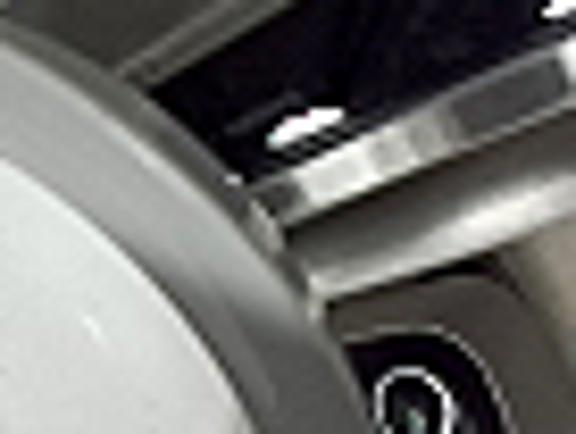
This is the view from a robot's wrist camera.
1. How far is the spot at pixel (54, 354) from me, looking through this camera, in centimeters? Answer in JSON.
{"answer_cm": 17.0}
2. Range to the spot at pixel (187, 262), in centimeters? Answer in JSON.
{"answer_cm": 14.5}
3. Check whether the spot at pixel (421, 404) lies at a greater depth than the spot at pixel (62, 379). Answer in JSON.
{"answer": true}
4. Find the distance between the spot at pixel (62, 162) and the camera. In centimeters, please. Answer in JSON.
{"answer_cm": 14.2}
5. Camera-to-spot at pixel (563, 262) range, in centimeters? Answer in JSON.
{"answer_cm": 85.1}
